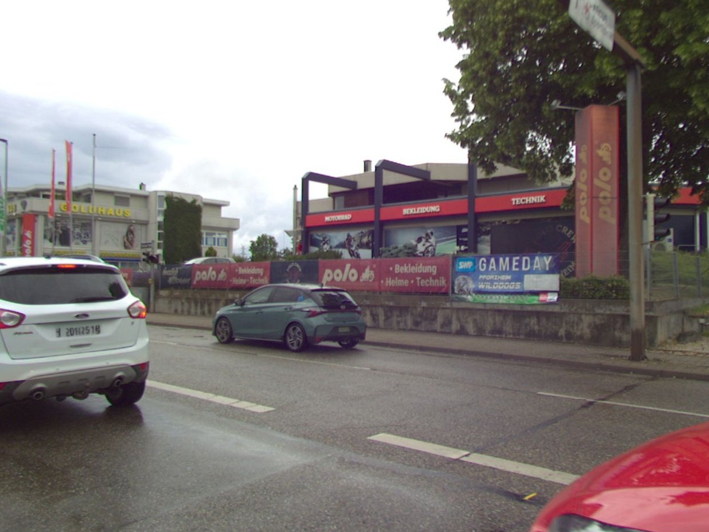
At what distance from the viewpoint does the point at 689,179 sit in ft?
63.9

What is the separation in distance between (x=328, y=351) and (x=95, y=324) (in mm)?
6283

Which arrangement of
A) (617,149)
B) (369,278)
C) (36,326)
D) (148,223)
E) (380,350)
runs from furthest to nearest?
(148,223) → (369,278) → (617,149) → (380,350) → (36,326)

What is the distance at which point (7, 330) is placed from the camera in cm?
519

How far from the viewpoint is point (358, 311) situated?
38.7 feet

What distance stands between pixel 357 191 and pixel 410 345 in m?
34.9

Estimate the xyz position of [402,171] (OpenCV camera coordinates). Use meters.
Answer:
(3.40, -6.45, 40.02)

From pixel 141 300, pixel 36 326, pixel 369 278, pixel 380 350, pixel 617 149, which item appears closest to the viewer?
pixel 36 326

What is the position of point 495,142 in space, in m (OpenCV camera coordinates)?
(4.28, -3.63, 17.21)

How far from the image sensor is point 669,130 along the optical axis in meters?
19.5

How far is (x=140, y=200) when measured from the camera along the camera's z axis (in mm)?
73787

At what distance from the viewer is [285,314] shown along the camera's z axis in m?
12.3

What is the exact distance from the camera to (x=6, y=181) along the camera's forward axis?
124ft

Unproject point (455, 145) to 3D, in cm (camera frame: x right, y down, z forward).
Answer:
(355, -409, 1999)

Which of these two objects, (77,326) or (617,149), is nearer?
(77,326)

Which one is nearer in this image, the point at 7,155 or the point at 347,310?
the point at 347,310

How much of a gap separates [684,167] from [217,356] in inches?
611

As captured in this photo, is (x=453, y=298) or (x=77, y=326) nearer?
(x=77, y=326)

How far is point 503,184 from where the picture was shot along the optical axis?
4219cm

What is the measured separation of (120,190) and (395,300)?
62.6 m

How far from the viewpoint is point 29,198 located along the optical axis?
7217 centimetres

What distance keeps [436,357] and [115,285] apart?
716cm

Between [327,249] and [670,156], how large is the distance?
2601 centimetres
